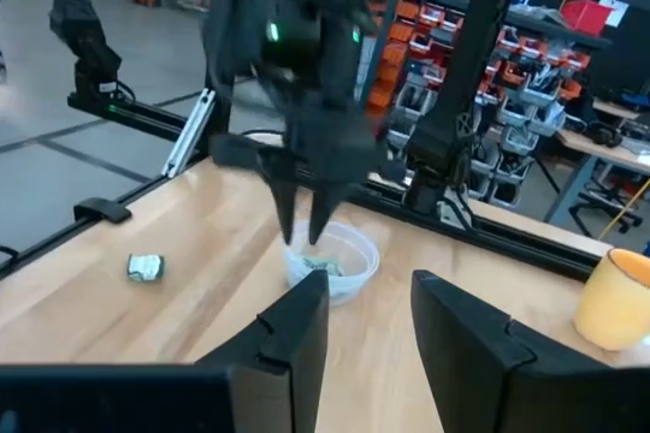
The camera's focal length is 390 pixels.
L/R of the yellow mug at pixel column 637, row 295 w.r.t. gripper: right
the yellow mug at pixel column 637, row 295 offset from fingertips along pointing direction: 26.0 cm
